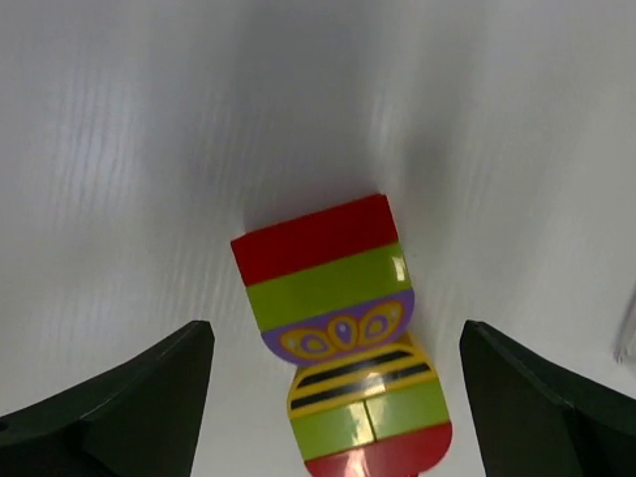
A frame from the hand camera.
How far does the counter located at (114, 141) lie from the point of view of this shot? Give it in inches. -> about 8.8 inches
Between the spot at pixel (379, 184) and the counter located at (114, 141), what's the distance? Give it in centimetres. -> about 11.5 centimetres
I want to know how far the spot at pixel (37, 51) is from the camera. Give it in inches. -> about 8.5 inches
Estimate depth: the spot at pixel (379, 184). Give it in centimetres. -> about 22.6 centimetres
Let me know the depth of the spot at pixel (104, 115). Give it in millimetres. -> about 221 millimetres
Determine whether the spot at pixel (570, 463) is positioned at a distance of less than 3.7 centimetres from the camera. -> no
